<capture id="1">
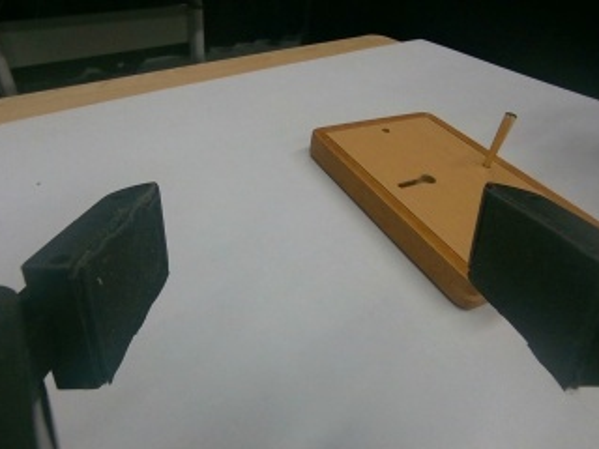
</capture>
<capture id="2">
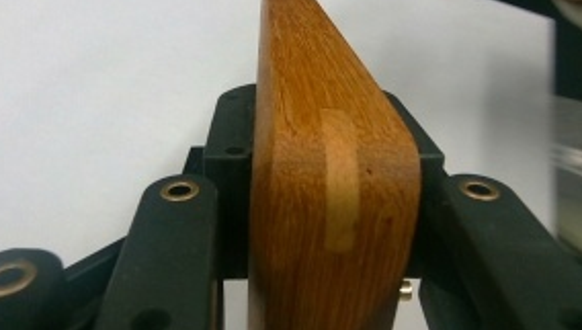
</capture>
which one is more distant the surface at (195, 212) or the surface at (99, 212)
the surface at (99, 212)
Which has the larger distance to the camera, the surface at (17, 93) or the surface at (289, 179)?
the surface at (17, 93)
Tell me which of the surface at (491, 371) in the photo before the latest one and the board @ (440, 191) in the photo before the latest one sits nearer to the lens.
the surface at (491, 371) in the photo before the latest one
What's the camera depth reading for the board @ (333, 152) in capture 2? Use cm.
roughly 6.8cm
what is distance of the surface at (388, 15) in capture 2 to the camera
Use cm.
roughly 41.2cm
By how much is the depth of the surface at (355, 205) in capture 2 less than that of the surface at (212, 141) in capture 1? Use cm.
25.4cm
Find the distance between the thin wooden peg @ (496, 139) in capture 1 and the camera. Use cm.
roughly 29.7cm
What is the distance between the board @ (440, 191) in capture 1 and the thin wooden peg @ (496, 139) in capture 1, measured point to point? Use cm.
roughly 7.3cm
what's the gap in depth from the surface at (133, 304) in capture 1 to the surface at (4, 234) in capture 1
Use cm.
roughly 13.6cm
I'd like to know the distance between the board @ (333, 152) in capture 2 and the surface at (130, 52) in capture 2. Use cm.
roughly 30.1cm
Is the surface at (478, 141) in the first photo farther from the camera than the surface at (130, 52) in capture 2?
yes
